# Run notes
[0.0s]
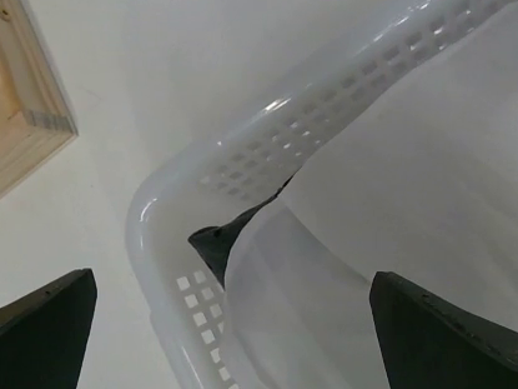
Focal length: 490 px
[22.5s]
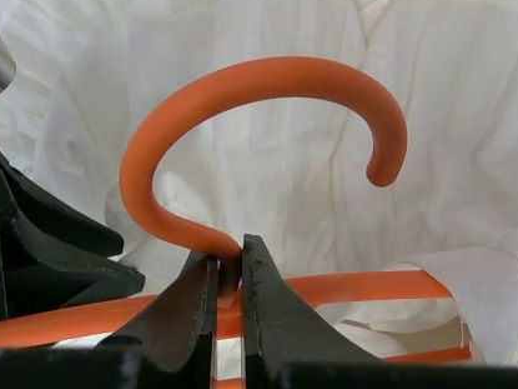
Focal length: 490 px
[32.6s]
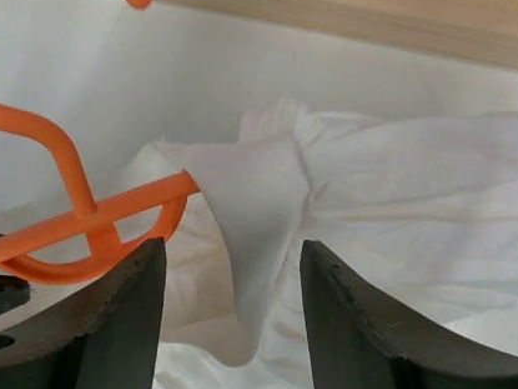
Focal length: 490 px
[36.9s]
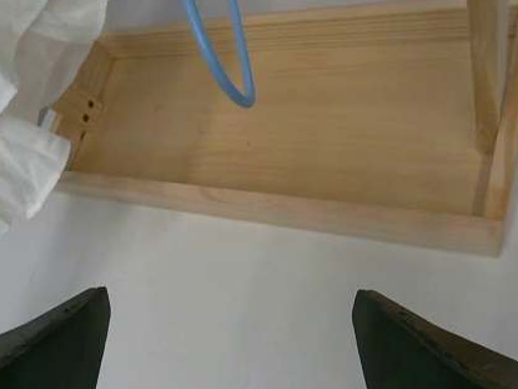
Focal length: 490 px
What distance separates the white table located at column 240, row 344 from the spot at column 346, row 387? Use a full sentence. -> The vector from the white table located at column 240, row 344 to the spot at column 346, row 387 has a length of 9.3 centimetres.
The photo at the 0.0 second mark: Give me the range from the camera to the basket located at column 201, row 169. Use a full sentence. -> The z-distance from the camera to the basket located at column 201, row 169 is 23.9 centimetres.
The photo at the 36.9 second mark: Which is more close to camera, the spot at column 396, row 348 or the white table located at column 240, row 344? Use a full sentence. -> Between the spot at column 396, row 348 and the white table located at column 240, row 344, the one more in the foreground is the spot at column 396, row 348.
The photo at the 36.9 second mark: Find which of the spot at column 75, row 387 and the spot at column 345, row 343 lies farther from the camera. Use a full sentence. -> Depth comparison of the spot at column 75, row 387 and the spot at column 345, row 343: the farther is the spot at column 345, row 343.
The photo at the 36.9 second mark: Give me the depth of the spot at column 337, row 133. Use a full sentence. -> The spot at column 337, row 133 sits 45.5 centimetres from the camera.
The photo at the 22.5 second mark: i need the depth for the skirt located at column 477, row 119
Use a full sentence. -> In camera coordinates, the skirt located at column 477, row 119 has a depth of 30.9 centimetres.
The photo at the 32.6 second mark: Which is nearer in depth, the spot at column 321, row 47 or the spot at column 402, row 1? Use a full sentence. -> Depth-wise, of the spot at column 321, row 47 and the spot at column 402, row 1, the nearer is the spot at column 402, row 1.
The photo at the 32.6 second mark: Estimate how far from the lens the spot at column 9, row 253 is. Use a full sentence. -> Along the camera's viewing axis, the spot at column 9, row 253 is 14.8 centimetres out.
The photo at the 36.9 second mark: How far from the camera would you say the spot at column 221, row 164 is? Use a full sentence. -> The distance from the camera to the spot at column 221, row 164 is 49.3 centimetres.
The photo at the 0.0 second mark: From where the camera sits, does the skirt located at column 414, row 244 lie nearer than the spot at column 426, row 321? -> no
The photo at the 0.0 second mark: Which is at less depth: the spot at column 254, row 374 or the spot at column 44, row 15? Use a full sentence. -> Between the spot at column 254, row 374 and the spot at column 44, row 15, the one more in the foreground is the spot at column 254, row 374.
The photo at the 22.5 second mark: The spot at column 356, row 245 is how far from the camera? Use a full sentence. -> The spot at column 356, row 245 has a depth from the camera of 31.9 centimetres.
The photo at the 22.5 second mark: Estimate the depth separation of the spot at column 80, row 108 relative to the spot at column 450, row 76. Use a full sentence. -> The spot at column 80, row 108 sits deeper in the scene than the spot at column 450, row 76, by 4.9 centimetres.
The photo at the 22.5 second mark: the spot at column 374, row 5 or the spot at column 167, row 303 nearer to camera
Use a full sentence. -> Between the spot at column 374, row 5 and the spot at column 167, row 303, the one that comes first in depth is the spot at column 167, row 303.
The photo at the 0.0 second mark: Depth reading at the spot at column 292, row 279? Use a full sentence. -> Relative to the camera, the spot at column 292, row 279 sits at a depth of 18.4 centimetres.
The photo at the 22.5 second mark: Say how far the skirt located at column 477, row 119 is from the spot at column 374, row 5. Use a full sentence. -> As the crow flies, the skirt located at column 477, row 119 to the spot at column 374, row 5 is 9.6 centimetres.
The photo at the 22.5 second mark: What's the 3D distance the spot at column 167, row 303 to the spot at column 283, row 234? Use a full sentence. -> A straight line from the spot at column 167, row 303 to the spot at column 283, row 234 would be 21.7 centimetres long.
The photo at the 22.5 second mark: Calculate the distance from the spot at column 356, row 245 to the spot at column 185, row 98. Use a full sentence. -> The distance of the spot at column 356, row 245 from the spot at column 185, row 98 is about 23.4 centimetres.
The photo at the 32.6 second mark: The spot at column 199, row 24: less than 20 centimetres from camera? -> no
